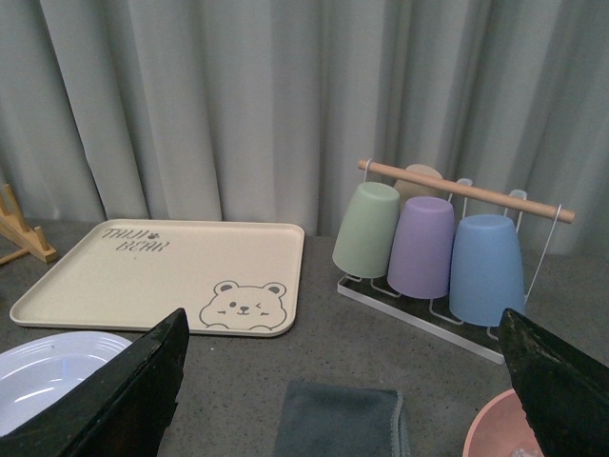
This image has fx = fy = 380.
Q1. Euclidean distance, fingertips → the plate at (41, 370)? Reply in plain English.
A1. Straight-line range from the fingertips to the plate at (41, 370): 17.3 inches.

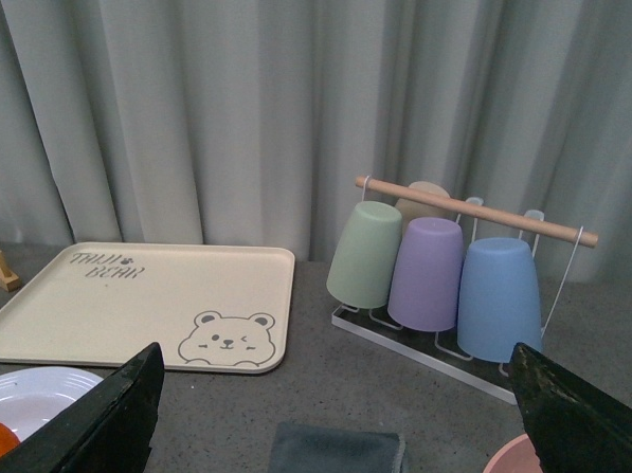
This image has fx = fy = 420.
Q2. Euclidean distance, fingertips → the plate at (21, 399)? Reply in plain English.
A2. Straight-line range from the fingertips to the plate at (21, 399): 17.2 inches.

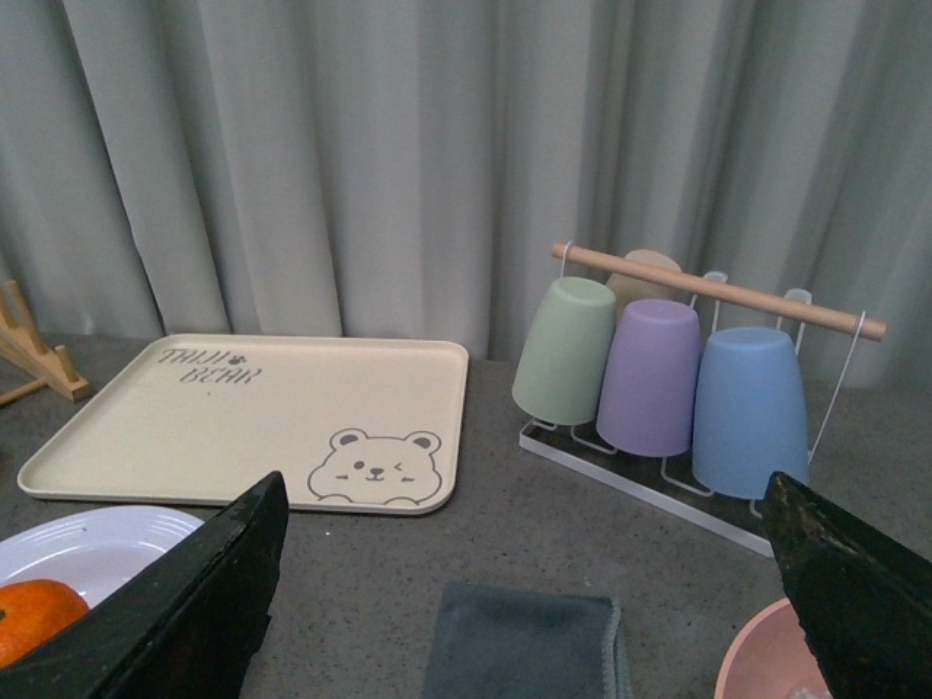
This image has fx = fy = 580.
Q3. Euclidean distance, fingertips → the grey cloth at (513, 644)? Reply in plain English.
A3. Straight-line range from the fingertips to the grey cloth at (513, 644): 12.2 inches.

